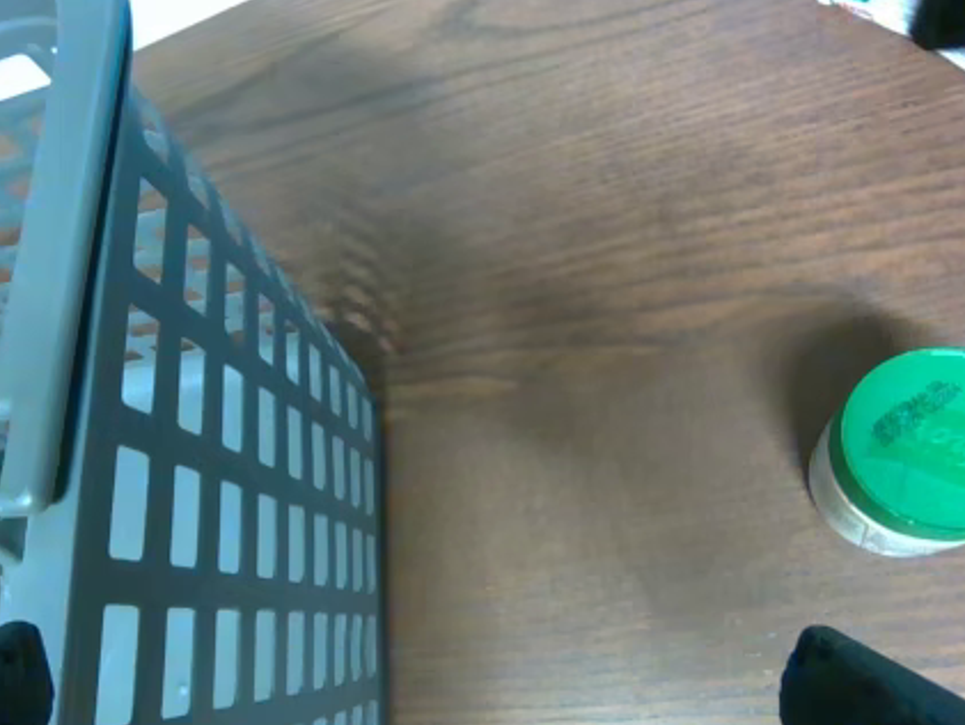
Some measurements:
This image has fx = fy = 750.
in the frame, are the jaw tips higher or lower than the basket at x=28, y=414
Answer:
lower
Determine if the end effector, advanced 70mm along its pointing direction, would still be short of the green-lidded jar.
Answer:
yes
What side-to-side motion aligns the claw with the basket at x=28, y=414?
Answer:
left by 67mm
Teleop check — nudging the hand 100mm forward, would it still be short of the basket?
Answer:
no
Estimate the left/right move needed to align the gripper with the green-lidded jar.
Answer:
right by 178mm
